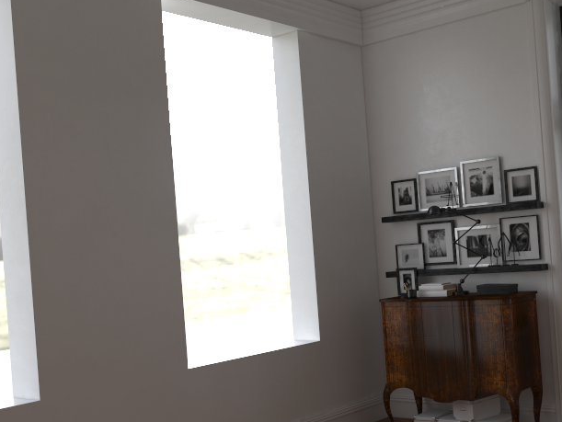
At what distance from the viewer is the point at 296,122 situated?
7371 mm

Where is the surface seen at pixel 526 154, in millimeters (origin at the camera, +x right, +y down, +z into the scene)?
(2103, -477, 7081)

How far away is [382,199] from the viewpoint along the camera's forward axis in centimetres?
799

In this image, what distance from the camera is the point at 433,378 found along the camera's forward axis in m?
6.86

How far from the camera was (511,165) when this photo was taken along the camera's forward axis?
7.16 metres

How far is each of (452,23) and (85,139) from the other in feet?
12.3

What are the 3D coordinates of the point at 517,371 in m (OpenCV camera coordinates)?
(1.90, 1.29, 6.53)

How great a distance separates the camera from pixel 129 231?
5.64 metres

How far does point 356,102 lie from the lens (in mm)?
8001

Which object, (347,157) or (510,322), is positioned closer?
(510,322)

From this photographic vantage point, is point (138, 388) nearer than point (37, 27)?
No

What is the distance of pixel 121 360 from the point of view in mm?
5481

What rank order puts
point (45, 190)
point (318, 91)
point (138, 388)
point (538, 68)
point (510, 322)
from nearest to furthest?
point (45, 190)
point (138, 388)
point (510, 322)
point (538, 68)
point (318, 91)

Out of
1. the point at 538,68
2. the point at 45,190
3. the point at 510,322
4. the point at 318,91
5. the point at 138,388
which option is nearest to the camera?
the point at 45,190

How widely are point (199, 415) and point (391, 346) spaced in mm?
2013

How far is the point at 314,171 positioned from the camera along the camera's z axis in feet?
24.2

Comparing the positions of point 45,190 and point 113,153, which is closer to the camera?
point 45,190

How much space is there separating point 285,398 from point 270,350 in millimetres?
436

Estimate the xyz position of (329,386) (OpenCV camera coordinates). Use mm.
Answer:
(438, 1579, 7267)

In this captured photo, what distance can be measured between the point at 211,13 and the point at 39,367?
3.21 meters

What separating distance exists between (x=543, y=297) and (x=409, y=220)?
4.52ft

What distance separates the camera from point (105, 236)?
548cm

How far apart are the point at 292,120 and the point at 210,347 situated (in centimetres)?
1236
